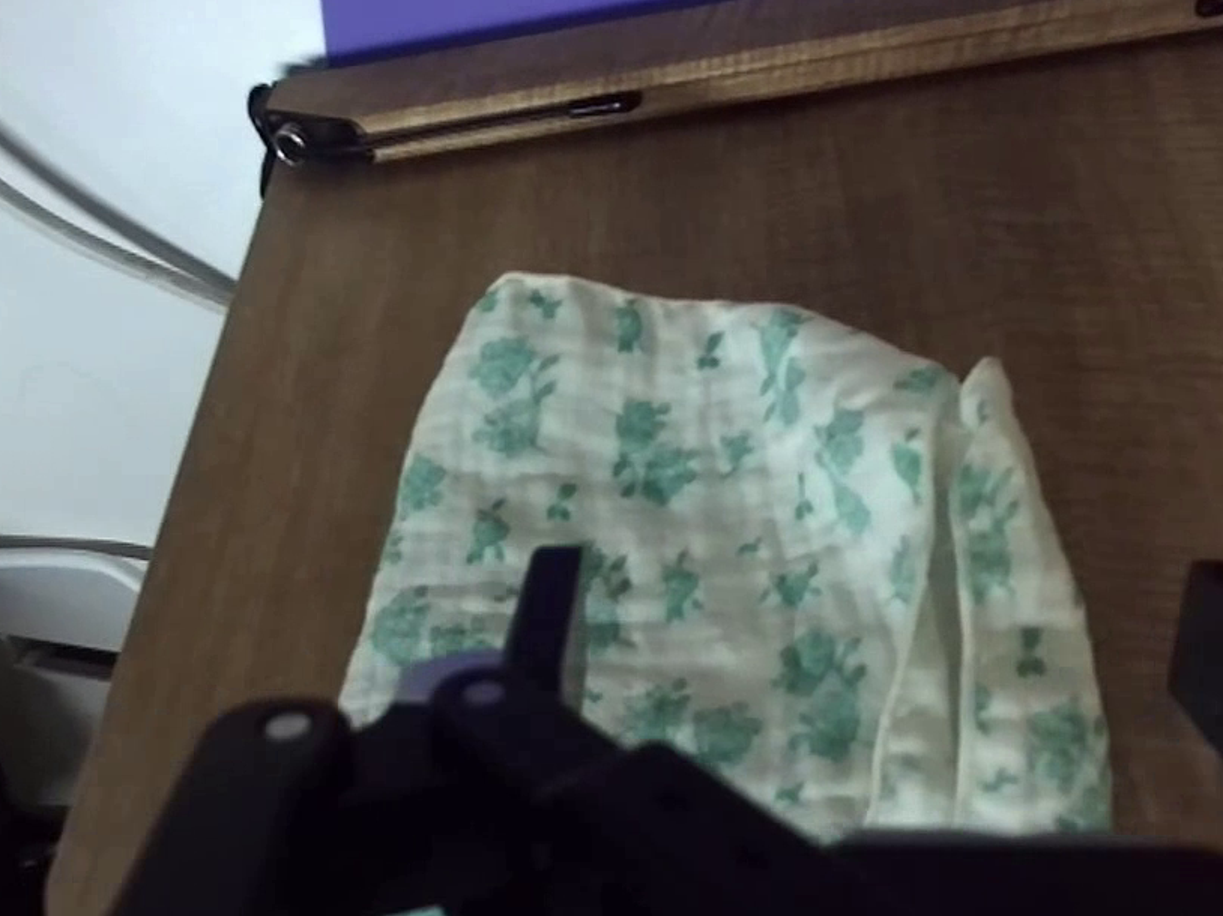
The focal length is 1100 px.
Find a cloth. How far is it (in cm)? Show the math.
Pixel: (831, 637)
Opposite edges: (403, 472), (1090, 644)
Span in pixels = √((1090 − 403)² + (644 − 472)²) = 708 px
Physical span ≈ 14.0 cm
Distance = focal length × physical span ÷ span in pixels = 1100 × 14.0 ÷ 708 = 21.8 cm
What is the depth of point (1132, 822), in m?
0.193
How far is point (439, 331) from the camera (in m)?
0.294
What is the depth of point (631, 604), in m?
0.225
